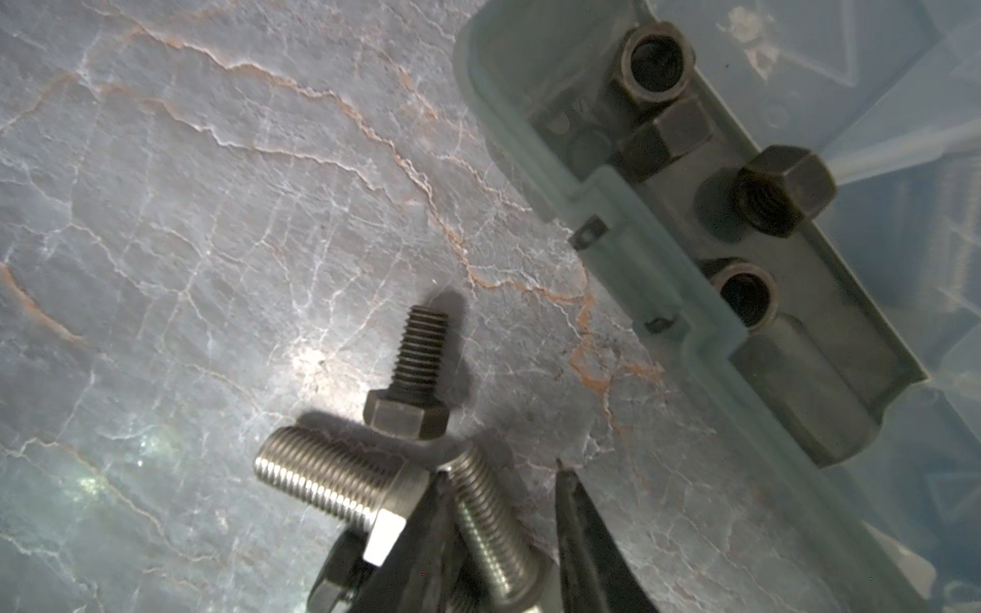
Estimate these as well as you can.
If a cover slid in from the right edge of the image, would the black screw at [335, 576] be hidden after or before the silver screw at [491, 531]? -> After
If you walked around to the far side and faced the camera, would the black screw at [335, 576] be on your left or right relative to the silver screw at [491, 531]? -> Right
